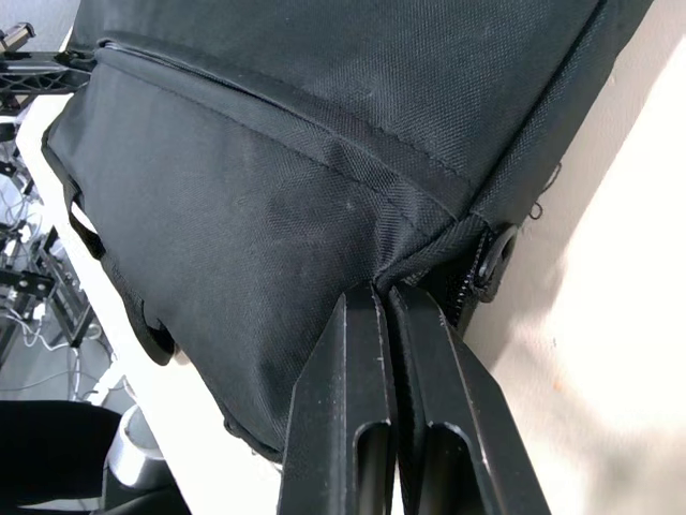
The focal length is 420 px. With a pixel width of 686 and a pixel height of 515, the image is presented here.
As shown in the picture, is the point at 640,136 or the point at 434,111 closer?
the point at 434,111

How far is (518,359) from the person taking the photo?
137mm

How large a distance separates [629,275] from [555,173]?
0.133 feet

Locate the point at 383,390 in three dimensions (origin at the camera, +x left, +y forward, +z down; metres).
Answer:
(-0.006, 0.060, 0.019)

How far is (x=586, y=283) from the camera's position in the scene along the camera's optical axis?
0.431 feet

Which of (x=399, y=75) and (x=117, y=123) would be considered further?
(x=117, y=123)

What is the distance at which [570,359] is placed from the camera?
0.129 meters

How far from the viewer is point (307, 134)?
0.108 metres

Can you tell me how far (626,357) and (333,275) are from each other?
0.092m

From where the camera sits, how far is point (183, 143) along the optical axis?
0.150m

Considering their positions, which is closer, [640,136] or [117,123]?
[640,136]

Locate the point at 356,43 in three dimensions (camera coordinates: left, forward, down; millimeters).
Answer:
(-4, 111, -57)

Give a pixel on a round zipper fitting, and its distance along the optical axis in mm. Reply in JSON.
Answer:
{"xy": [495, 261], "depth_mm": 97}

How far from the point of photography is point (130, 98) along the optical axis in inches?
7.87

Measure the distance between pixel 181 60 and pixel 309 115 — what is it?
0.087 meters

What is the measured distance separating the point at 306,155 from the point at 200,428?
17.7 cm

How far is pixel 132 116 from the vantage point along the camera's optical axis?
193 millimetres

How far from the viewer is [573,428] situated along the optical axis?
4.89 inches
